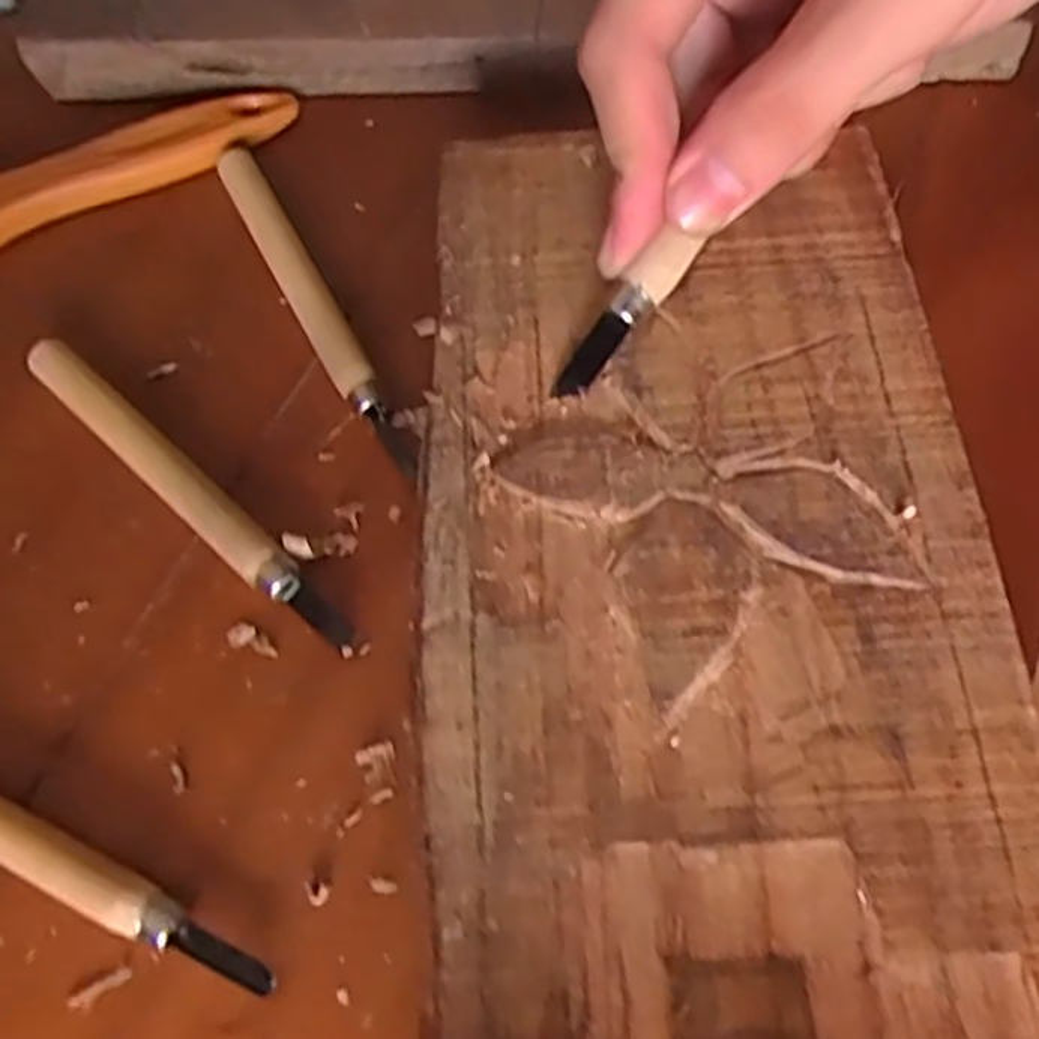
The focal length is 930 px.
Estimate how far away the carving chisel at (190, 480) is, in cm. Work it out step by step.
Opposite edges: (37, 343), (354, 653)
Real size: about 11.4 cm
Size in pixels = sqrt((354 - 37)^2 + (653 - 343)^2) = 443 px
Depth = focal length * real size / size in pixels = 930 * 11.4 / 443 = 23.9 cm
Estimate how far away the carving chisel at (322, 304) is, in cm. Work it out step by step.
Opposite edges: (227, 150), (411, 481)
Real size: about 10.9 cm
Size in pixels = sqrt((411 - 227)^2 + (481 - 150)^2) = 379 px
Depth = focal length * real size / size in pixels = 930 * 10.9 / 379 = 26.7 cm
